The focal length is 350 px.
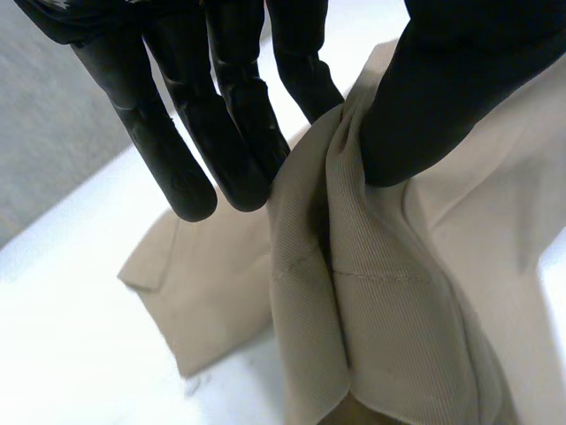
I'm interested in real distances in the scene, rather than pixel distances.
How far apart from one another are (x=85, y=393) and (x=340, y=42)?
63.5 cm

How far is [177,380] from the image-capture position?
11.77 inches

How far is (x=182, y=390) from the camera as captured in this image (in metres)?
0.290

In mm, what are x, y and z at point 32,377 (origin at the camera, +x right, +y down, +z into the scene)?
(-283, 182, 387)

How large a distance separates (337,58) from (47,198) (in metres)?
0.615

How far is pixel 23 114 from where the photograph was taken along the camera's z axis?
0.608 m

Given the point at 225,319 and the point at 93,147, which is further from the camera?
the point at 93,147

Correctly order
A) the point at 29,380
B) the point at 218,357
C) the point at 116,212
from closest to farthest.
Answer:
1. the point at 218,357
2. the point at 29,380
3. the point at 116,212

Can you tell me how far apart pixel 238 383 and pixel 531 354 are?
0.205 meters

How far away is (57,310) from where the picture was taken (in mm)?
453

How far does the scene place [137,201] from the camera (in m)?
0.559

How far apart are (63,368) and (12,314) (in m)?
0.192

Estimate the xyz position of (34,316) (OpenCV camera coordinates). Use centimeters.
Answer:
(-33.8, 13.7, 46.7)

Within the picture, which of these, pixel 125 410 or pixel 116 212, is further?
pixel 116 212

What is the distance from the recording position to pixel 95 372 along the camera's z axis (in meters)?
0.349

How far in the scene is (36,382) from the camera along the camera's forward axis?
379mm

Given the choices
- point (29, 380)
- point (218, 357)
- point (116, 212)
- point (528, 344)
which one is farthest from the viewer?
point (116, 212)

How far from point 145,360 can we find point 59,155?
0.517 metres

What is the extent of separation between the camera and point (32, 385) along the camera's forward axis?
379 millimetres

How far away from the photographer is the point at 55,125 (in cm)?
64.1

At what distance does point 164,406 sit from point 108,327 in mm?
141

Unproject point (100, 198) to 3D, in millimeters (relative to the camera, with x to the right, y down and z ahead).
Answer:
(-331, -30, 623)

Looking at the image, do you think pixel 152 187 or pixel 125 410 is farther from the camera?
pixel 152 187
